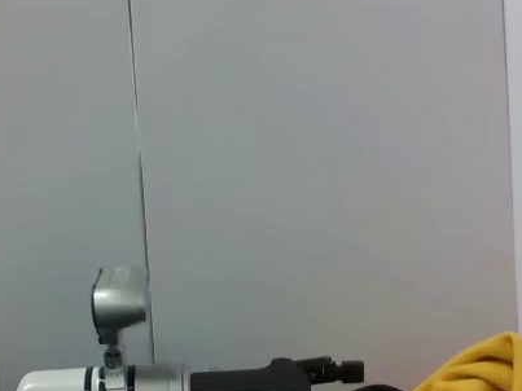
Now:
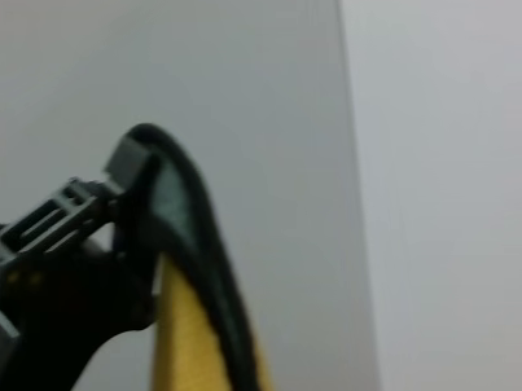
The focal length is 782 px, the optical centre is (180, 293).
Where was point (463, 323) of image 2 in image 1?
out of view
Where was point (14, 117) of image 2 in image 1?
[182, 40]
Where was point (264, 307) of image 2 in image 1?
[412, 214]
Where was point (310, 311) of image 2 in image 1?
[458, 217]
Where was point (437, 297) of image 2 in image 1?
out of view
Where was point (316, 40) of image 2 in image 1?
out of view
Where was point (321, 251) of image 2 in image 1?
[474, 158]
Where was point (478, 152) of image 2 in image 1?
out of view
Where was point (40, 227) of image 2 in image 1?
moved
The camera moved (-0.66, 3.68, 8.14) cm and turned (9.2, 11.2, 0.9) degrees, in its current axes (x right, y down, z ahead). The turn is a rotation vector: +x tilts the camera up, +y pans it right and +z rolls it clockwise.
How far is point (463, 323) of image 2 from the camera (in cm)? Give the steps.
Same point in image 1: out of view, so can't triangulate
Estimated depth ≈ 75.6 cm
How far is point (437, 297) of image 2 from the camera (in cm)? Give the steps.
Same point in image 1: out of view, so can't triangulate
Estimated depth ≈ 77.7 cm
